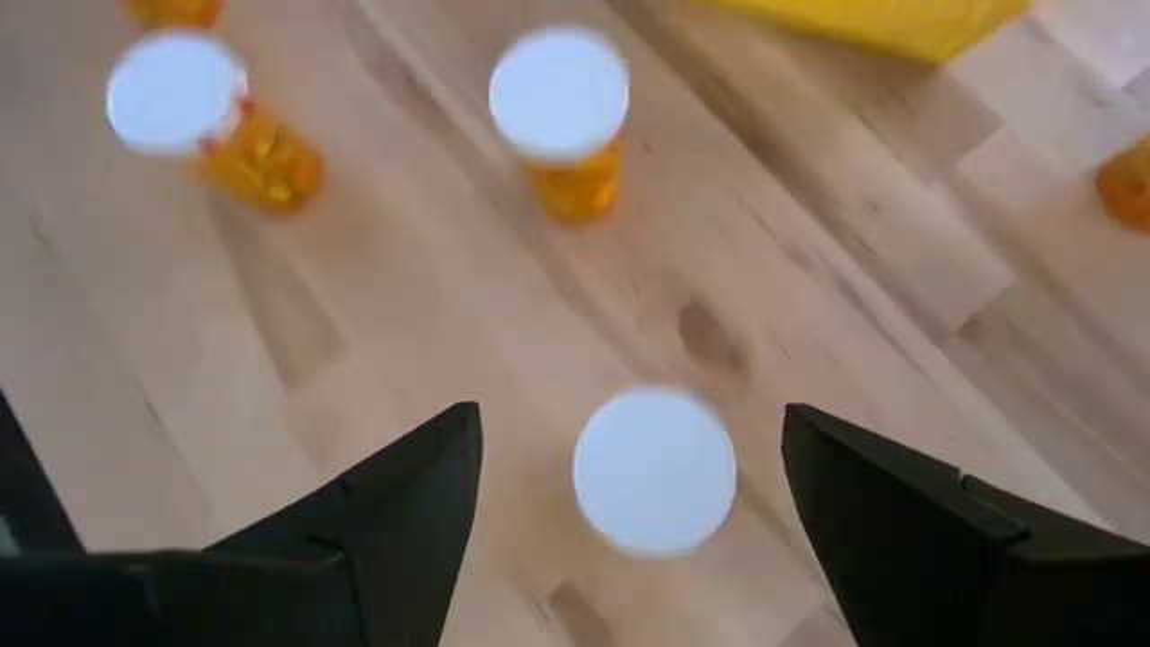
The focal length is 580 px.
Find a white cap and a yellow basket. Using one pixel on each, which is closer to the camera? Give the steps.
White cap: pixel (656, 469), depth ≈ 16.1 cm
Yellow basket: pixel (920, 27), depth ≈ 22.1 cm
Comparison: 16.1 < 22.1
Answer: white cap
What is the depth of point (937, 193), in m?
0.238
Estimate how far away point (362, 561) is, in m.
0.061
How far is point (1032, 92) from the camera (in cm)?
24.3
